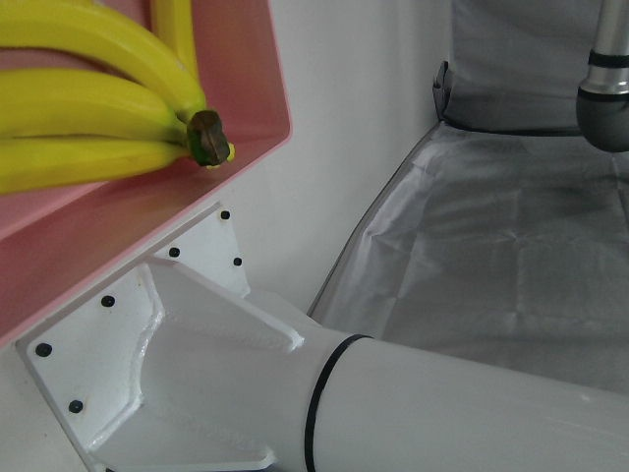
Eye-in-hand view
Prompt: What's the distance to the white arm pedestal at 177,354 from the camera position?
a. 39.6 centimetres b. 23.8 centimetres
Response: a.

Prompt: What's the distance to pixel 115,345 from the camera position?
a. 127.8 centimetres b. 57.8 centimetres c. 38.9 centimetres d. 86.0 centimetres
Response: c.

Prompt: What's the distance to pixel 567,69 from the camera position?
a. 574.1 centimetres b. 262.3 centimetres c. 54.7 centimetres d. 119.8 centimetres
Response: d.

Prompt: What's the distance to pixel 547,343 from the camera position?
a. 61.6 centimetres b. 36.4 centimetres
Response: a.

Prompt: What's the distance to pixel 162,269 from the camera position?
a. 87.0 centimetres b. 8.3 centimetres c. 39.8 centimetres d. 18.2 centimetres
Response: c.

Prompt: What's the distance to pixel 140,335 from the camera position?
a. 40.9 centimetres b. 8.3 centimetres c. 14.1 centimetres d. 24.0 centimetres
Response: a.

